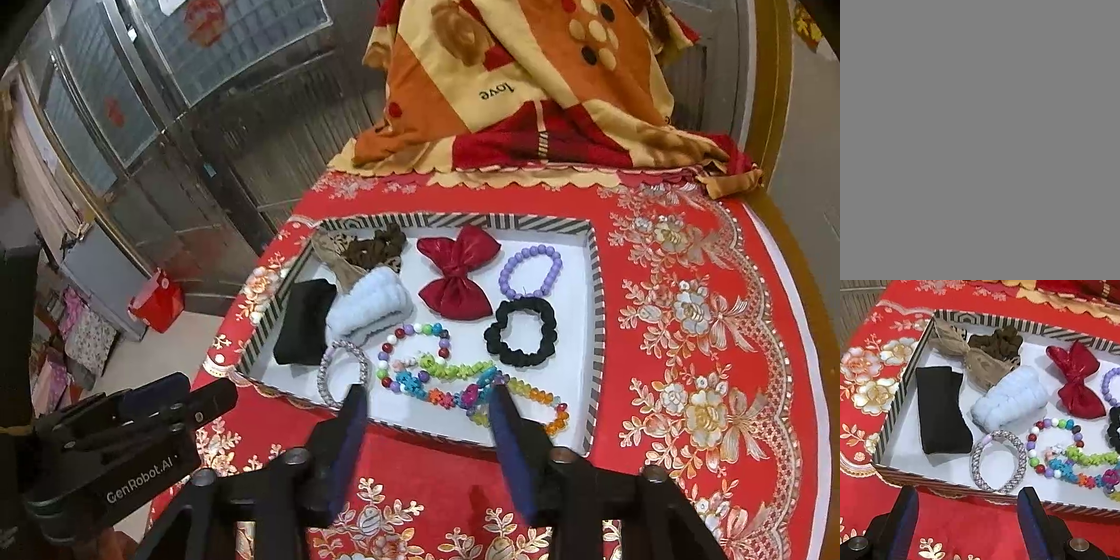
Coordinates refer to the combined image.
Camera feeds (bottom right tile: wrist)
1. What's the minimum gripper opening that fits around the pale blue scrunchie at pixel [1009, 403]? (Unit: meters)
0.042
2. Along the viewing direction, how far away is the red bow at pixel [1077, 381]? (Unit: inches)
11.7
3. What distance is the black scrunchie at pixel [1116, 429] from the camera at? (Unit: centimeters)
27.3
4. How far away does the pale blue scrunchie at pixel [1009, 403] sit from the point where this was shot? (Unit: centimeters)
26.2
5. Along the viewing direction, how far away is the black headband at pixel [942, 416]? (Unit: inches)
10.1
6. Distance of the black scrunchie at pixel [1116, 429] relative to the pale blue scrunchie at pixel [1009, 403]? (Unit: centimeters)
13.1
